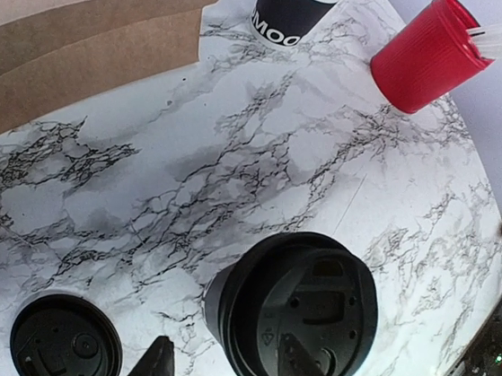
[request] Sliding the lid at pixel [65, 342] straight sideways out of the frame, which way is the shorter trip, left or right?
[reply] left
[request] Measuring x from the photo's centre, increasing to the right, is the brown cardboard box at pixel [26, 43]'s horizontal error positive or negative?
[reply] negative
